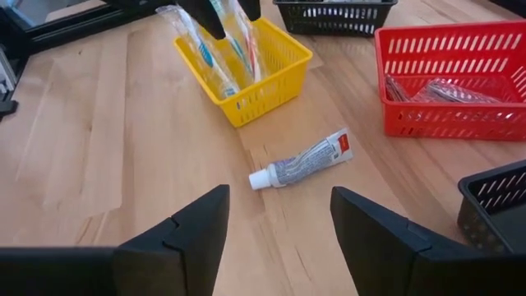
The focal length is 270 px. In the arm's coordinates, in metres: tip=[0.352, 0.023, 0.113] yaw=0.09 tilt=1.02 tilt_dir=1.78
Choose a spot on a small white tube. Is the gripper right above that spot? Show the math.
Small white tube: pixel (285, 172)
Where the gripper would land: (305, 270)
Error right in the image ≈ -0.009 m
Error up in the image ≈ 0.080 m
Image right, in the arm's axes = (cos(yaw), sin(yaw)) = (cos(0.09), sin(0.09)) = (0.996, 0.090)
Image up, in the arm's axes = (-sin(yaw), cos(yaw)) = (-0.090, 0.996)
Move = error right * image right + error up * image up = -0.009 * (0.996, 0.090) + 0.080 * (-0.090, 0.996) = (-0.016, 0.079) m
Goal = tip + move = (0.352, 0.023) + (-0.016, 0.079) = (0.336, 0.102) m
Distance to move = sqrt((-0.016)^2 + 0.079^2) = 0.081 m
Lined up (within 0.02 m)? 0.081 >= 0.02, so no
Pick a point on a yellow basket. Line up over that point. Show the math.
Yellow basket: pixel (288, 56)
Where the gripper would land: (305, 270)
Error right in the image ≈ 0.004 m
Error up in the image ≈ 0.227 m
Image right, in the arm's axes = (cos(yaw), sin(yaw)) = (cos(0.09), sin(0.09)) = (0.996, 0.090)
Image up, in the arm's axes = (-sin(yaw), cos(yaw)) = (-0.090, 0.996)
Move = error right * image right + error up * image up = 0.004 * (0.996, 0.090) + 0.227 * (-0.090, 0.996) = (-0.016, 0.226) m
Goal = tip + move = (0.352, 0.023) + (-0.016, 0.226) = (0.336, 0.249) m
Distance to move = sqrt((-0.016)^2 + 0.226^2) = 0.227 m
Lined up before the move (within 0.02 m)? 0.227 >= 0.02, so no
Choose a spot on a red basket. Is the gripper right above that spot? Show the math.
Red basket: pixel (472, 53)
Where the gripper would land: (305, 270)
Error right in the image ≈ 0.193 m
Error up in the image ≈ 0.194 m
Image right, in the arm's axes = (cos(yaw), sin(yaw)) = (cos(0.09), sin(0.09)) = (0.996, 0.090)
Image up, in the arm's axes = (-sin(yaw), cos(yaw)) = (-0.090, 0.996)
Move = error right * image right + error up * image up = 0.193 * (0.996, 0.090) + 0.194 * (-0.090, 0.996) = (0.175, 0.211) m
Goal = tip + move = (0.352, 0.023) + (0.175, 0.211) = (0.527, 0.234) m
Distance to move = sqrt(0.175^2 + 0.211^2) = 0.274 m
Lined up (within 0.02 m)? 0.274 >= 0.02, so no
